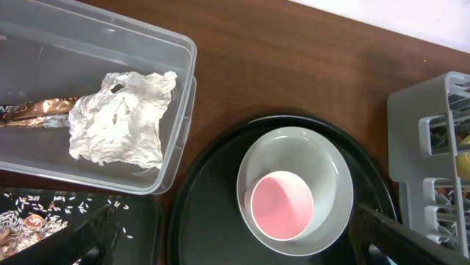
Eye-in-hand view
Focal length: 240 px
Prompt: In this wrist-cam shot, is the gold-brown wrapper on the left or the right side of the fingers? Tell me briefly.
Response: Left, judging by the image.

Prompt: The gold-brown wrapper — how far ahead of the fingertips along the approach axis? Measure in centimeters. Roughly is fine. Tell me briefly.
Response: About 20cm, forward only.

